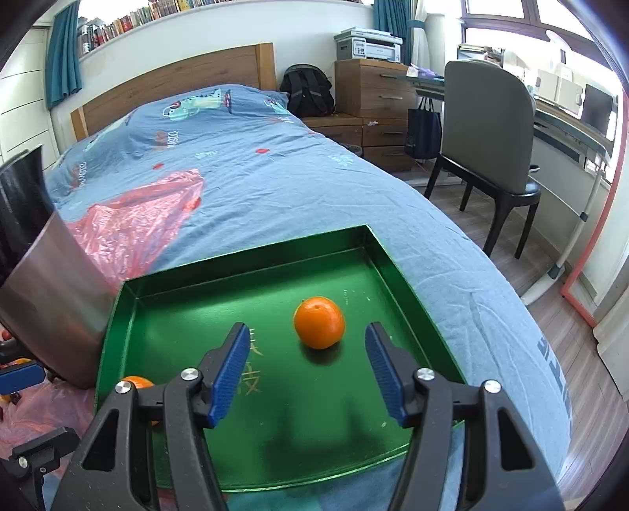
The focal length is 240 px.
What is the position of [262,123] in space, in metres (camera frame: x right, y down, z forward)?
(-0.202, -0.637, 0.953)

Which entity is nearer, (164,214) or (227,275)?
(227,275)

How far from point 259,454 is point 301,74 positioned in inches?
71.67

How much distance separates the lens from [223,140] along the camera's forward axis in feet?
2.538

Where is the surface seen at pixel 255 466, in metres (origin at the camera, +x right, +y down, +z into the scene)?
(-0.037, 0.148, 0.127)

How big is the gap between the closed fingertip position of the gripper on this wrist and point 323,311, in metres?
0.056

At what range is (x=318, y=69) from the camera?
4.263 feet

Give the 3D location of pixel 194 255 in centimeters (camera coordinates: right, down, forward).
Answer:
(-14.8, -1.1, 29.5)

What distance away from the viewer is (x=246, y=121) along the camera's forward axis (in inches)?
38.69

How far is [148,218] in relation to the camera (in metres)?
0.368

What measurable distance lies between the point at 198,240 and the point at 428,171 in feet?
6.114

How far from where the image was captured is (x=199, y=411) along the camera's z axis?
0.061m

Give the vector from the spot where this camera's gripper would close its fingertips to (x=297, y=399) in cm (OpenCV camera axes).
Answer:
(-0.8, 6.8, 3.7)

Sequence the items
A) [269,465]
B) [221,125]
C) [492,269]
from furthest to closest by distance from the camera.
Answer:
[221,125], [492,269], [269,465]

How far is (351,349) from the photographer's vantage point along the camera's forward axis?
194 mm

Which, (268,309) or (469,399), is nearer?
(469,399)

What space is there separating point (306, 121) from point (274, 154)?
0.913 meters

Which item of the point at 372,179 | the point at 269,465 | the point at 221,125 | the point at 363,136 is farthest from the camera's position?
the point at 363,136

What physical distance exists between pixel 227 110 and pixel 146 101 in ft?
2.511

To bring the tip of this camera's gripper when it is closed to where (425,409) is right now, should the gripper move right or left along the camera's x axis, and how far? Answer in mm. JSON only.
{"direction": "right", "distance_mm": 35}

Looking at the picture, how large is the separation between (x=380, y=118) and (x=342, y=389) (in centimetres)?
166.4

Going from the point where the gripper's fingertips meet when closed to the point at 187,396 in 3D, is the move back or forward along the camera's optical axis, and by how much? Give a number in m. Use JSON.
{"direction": "back", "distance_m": 0.066}

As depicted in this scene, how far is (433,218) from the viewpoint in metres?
0.331

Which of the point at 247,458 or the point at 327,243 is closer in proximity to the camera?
the point at 247,458

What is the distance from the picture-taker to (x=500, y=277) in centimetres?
23.9

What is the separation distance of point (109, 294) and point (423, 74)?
4.968ft

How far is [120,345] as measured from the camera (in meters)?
0.191
